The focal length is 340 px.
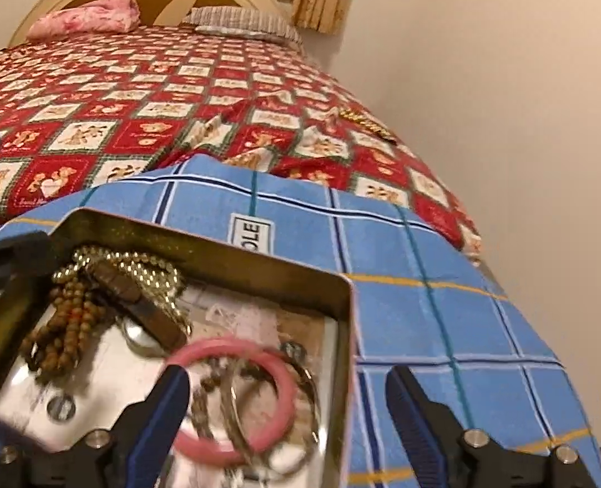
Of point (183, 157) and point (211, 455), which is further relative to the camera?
point (183, 157)

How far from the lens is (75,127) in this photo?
0.375 m

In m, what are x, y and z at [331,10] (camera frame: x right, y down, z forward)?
(0.210, -1.473, 1.755)

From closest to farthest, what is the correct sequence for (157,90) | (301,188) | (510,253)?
(301,188)
(157,90)
(510,253)

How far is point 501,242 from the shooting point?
4.045ft

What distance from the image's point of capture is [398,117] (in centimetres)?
201.3

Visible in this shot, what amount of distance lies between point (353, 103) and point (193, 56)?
53.1cm

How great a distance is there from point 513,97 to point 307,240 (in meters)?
1.396

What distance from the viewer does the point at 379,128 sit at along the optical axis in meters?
0.691

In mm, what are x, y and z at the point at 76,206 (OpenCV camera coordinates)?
(-196, -39, 252)

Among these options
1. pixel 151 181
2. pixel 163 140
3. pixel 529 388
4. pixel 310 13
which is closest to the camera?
pixel 529 388

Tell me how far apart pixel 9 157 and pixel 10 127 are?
114 mm

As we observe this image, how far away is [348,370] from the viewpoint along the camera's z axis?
0.539 ft

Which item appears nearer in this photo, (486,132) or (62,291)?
(62,291)

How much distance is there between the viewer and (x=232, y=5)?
5.384 ft

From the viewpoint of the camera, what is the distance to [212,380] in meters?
0.177

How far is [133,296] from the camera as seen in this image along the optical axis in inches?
7.01

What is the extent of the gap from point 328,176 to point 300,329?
244 mm

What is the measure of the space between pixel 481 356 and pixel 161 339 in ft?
0.770

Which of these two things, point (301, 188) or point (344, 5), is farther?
point (344, 5)

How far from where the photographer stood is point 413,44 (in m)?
1.818

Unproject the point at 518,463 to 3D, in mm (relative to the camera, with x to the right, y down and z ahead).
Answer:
(57, 53, 59)

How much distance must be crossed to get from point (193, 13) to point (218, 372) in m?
1.859
